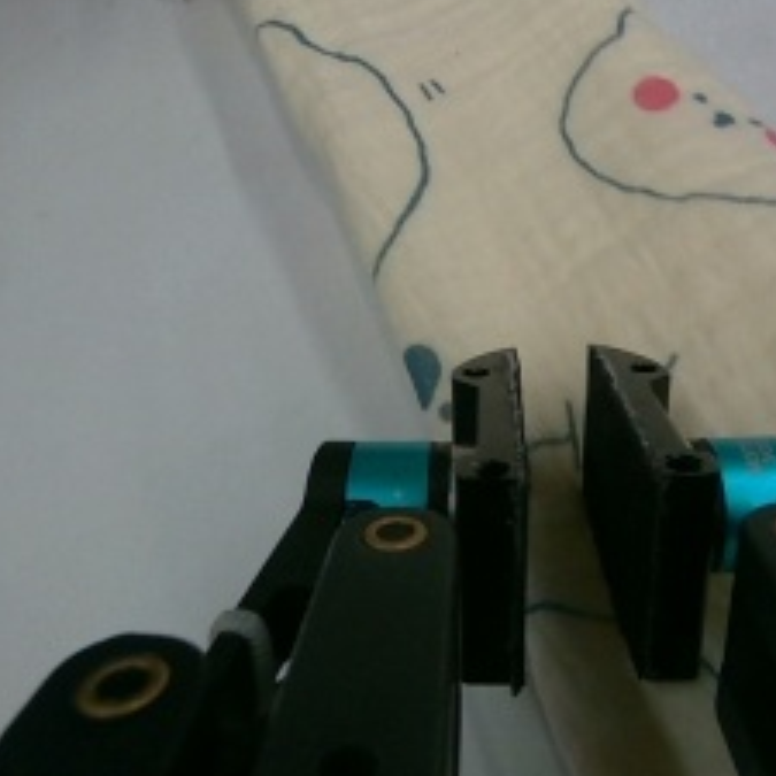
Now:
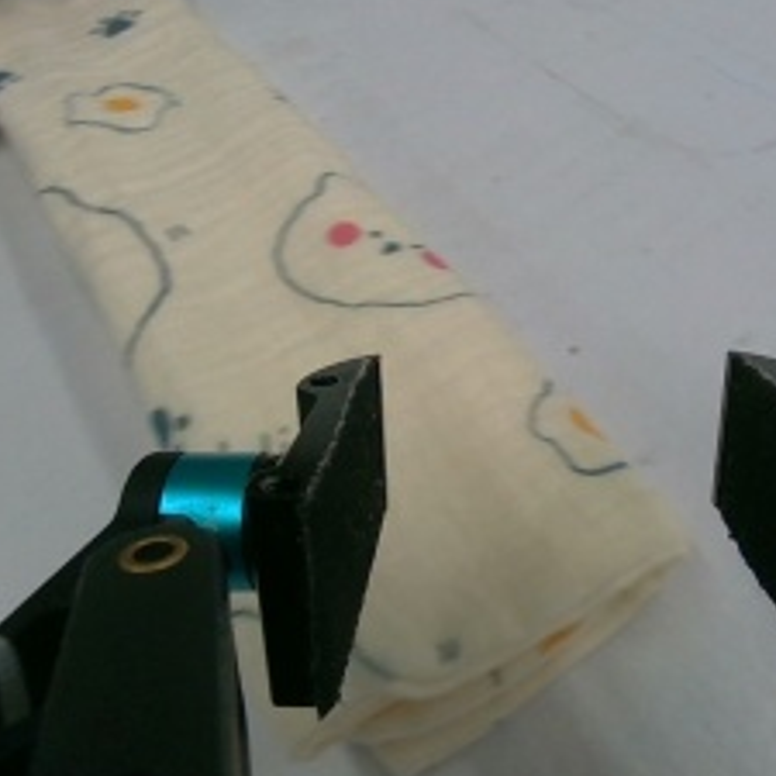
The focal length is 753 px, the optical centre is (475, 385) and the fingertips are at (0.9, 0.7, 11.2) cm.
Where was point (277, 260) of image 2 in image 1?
[567, 130]
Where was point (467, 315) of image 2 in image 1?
out of view
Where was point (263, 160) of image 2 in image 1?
out of view
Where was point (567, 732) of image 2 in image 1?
out of view
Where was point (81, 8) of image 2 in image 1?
out of view
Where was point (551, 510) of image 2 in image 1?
out of view
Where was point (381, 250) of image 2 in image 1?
[709, 120]
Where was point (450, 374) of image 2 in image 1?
out of view
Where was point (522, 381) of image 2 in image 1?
out of view
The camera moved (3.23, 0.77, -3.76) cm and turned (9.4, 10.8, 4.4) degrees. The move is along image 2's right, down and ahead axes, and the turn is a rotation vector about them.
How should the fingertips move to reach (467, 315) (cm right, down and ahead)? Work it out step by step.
Same point in image 1: out of view, so can't triangulate
Depth ≈ 15.3 cm
Right of the camera = (x − centre x) × depth ÷ focal length = (467 − 475) × 15.3 ÷ 753 = -0.2 cm
Down from the camera = (y − centre y) × depth ÷ focal length = (315 − 385) × 15.3 ÷ 753 = -1.4 cm
From the fingertips = (right, down, depth) − fingertips = (-0.2, -1.4, 15.3) − (0.9, 0.7, 11.2) = (-1.1, -2.1, 4.1) cm
Between the fingers? no
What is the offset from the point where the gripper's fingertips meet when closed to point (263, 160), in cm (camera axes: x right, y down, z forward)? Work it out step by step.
Same point in image 1: out of view, so can't triangulate
Depth ≈ 19.7 cm
Right of the camera = (x − centre x) × depth ÷ focal length = (263 − 475) × 19.7 ÷ 753 = -5.5 cm
Down from the camera = (y − centre y) × depth ÷ focal length = (160 − 385) × 19.7 ÷ 753 = -5.9 cm
From the fingertips = (right, down, depth) − fingertips = (-5.5, -5.9, 19.7) − (0.9, 0.7, 11.2) = (-6.4, -6.6, 8.5) cm
Between the fingers? no
